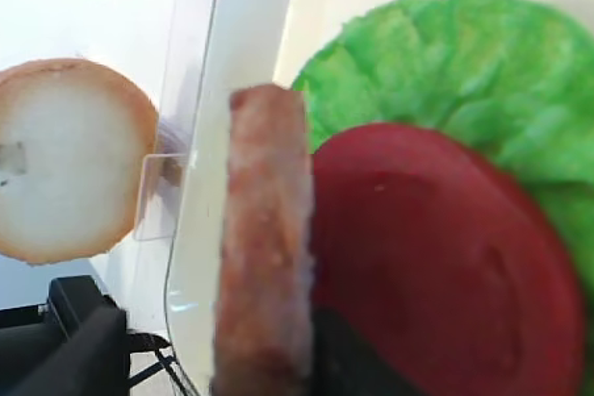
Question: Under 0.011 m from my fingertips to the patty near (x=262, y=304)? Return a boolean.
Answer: False

